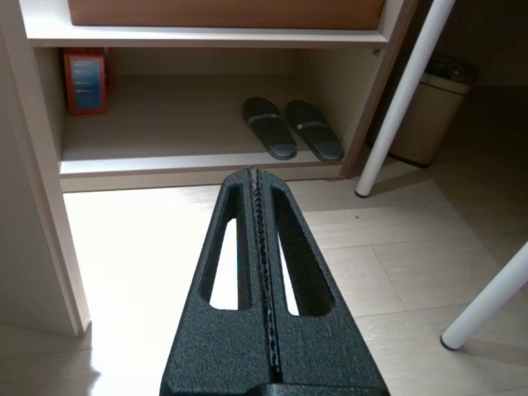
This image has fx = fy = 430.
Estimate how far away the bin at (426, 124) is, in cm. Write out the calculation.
Real size: about 32.4 cm
Edges: (408, 163), (457, 60)
Size in the image = sqrt((457 - 408)^2 + (163 - 60)^2) = 114 px
Distance = focal length * real size / size in the image = 430 * 32.4 / 114 = 122.2 cm
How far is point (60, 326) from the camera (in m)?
0.819
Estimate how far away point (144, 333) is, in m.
0.877
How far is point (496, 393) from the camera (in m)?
0.845
